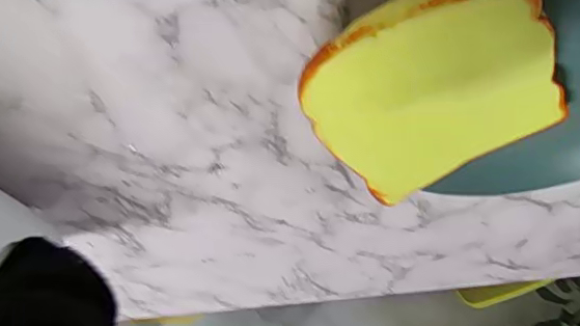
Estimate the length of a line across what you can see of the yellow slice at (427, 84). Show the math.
Actual span ~ 9.9 cm
Edges: (319, 138), (549, 25)
Span in the image = sqrt((549 - 319)**2 + (138 - 25)**2) = 256 px
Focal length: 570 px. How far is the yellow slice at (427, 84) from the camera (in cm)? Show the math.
Depth = focal length * actual span / span in the image = 570 * 9.9 / 256 = 22.0 cm
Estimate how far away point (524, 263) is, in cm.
52.4
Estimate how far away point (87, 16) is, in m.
0.221
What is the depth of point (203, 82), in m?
0.262
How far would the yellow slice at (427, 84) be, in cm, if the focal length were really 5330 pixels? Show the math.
Depth = focal length * actual span / span in the image = 5330 * 9.9 / 256 = 206.1 cm
